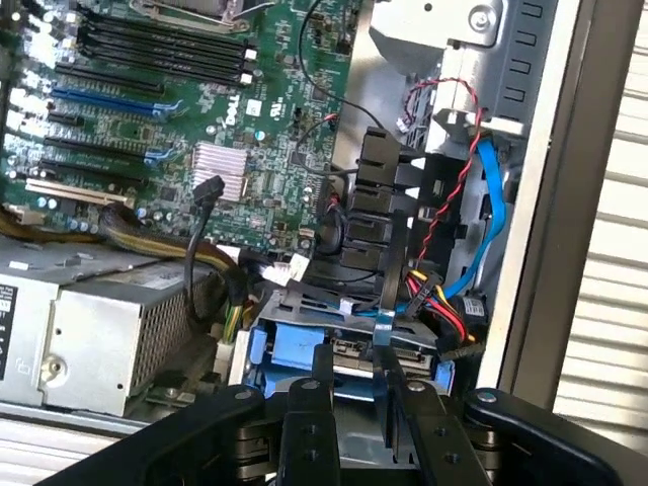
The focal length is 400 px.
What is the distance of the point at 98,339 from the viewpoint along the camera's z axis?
20.9 centimetres

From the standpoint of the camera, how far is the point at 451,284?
0.890 ft

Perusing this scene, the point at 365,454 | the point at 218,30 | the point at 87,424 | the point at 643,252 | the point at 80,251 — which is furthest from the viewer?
the point at 643,252

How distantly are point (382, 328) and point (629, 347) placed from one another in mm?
354

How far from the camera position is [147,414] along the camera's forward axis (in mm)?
224

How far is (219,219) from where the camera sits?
1.164ft

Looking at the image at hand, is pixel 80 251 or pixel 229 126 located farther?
pixel 229 126

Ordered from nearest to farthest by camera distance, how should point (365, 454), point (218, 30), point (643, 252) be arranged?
1. point (365, 454)
2. point (218, 30)
3. point (643, 252)

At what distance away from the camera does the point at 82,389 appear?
21.0 cm

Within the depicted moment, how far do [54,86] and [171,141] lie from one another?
11.1cm

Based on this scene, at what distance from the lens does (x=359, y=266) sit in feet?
0.926

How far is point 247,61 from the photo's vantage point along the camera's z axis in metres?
0.333

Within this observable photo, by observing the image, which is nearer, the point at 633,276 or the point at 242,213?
the point at 242,213

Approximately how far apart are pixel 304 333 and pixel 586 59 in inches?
8.09

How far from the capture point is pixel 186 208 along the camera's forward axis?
0.351 metres

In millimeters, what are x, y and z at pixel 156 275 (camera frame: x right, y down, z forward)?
(-120, 20, 284)

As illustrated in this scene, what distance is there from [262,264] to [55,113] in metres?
0.229

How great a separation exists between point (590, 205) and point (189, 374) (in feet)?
0.842

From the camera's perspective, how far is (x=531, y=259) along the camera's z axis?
0.207 meters

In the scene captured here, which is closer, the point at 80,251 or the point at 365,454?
the point at 365,454

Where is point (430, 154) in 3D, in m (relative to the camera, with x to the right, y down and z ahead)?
(0.073, -0.063, 0.271)

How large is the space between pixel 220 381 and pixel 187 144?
0.208 m

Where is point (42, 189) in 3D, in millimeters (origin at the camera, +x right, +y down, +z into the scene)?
(-239, -49, 334)
